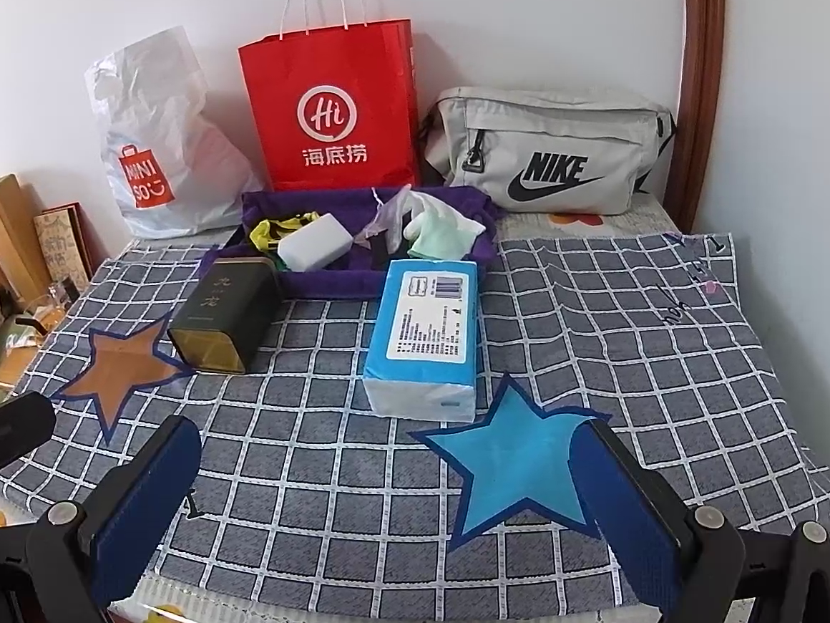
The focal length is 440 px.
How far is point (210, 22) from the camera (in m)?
0.596
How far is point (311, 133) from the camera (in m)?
0.601
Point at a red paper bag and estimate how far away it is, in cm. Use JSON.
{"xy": [331, 92], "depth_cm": 55.8}
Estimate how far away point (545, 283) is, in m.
0.487
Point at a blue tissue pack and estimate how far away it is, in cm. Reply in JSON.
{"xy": [418, 374], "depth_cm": 34.0}
